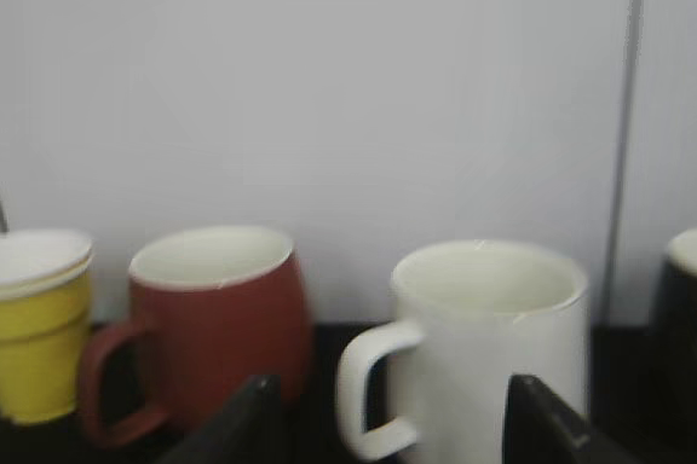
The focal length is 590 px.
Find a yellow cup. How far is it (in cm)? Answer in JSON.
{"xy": [38, 322], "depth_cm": 28.7}
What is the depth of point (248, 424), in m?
0.10
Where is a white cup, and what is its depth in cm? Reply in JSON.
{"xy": [499, 363], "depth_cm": 21.8}
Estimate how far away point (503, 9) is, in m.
0.34
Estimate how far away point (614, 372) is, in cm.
32.6
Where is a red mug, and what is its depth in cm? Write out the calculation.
Position in the image: (213, 322)
Opposite edges: (82, 354), (306, 305)
Apparent size = sqrt((306 - 82)^2 + (354 - 305)^2) = 229 px
True size ≈ 10.6 cm
Depth = focal length * true size / apparent size = 590 * 10.6 / 229 = 27.3 cm
